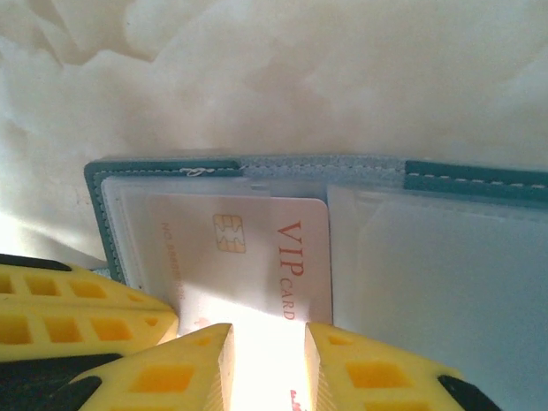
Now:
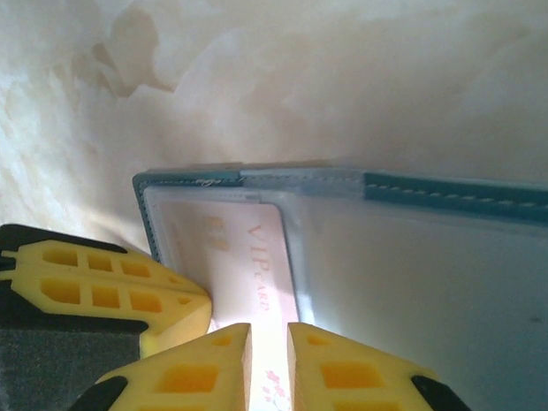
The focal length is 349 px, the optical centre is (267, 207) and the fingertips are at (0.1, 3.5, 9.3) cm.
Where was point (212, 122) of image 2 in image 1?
[204, 101]
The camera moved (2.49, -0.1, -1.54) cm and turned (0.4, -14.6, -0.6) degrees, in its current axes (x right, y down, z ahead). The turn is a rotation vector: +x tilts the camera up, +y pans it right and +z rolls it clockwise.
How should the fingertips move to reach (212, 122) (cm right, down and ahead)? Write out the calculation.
In image 1: (204, 101)
Lens distortion: small
Corrected for the turn = (204, 101) rotated by (-0.4, 14.6, 0.6) degrees = (295, 105)
Disparity in x = 295 - 212 = 83 px
Pixels from centre = 295 - 267 = 28 px
Depth = (focal length * move right - pixels from centre * move ahead) / disparity = (349 * 2.49 - 28 * (-1.54)) / 83 = (869.01 - (-43.12)) / 83 = 912.13 / 83 = 11.0 cm
Right of the camera = (x - centre x) * depth / focal length = (212 - 267) * 11.0 / 349 = -1.7 cm
Down from the camera = (y - centre y) * depth / focal length = (122 - 207) * 11.0 / 349 = -2.7 cm
From the fingertips = (right, down, depth) - fingertips = (-1.7, -2.7, 11.0) - (0.1, 3.5, 9.3) = (-1.8, -6.2, 1.7) cm
Would closing now pinch that exact spot? no
